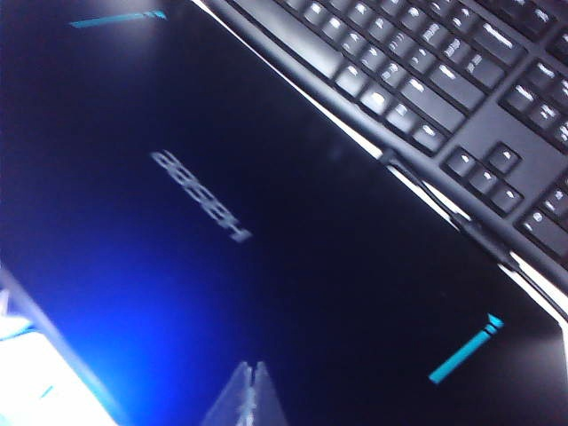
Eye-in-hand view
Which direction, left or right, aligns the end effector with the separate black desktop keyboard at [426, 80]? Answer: It's right for the separate black desktop keyboard at [426, 80].
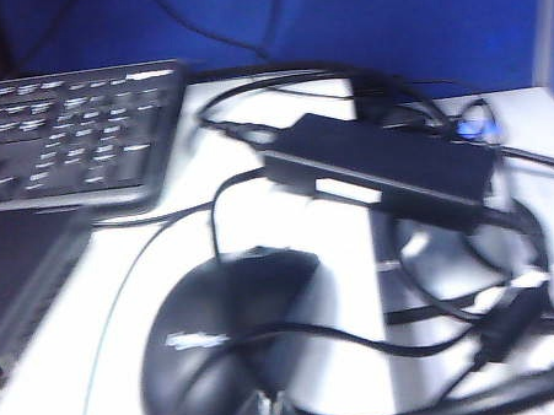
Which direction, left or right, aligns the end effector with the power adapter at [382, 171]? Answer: It's right for the power adapter at [382, 171].
